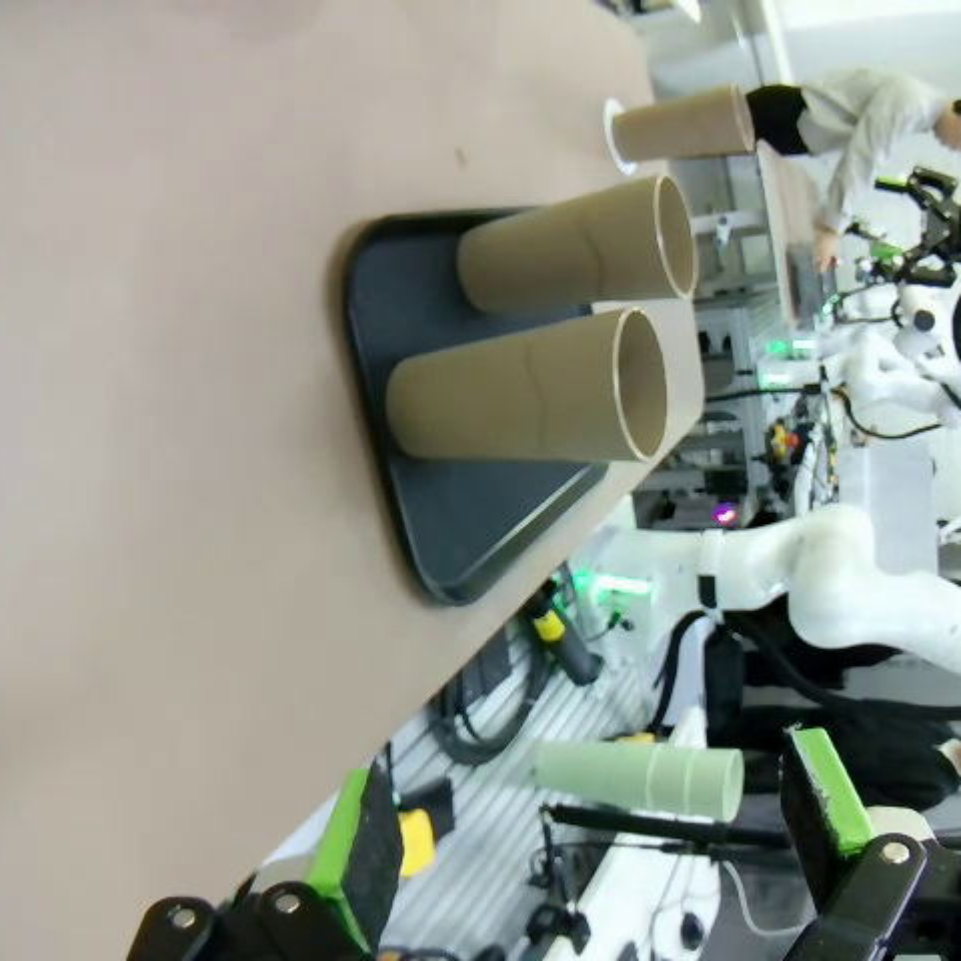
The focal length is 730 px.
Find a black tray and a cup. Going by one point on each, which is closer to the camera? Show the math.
Black tray: pixel (467, 515), depth: about 51.6 cm
Cup: pixel (619, 241), depth: about 44.2 cm
Compare the depths: 44.2 < 51.6
Closer to the camera: cup
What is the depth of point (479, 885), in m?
0.759
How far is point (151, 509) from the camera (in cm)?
29.4
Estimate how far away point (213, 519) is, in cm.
32.5
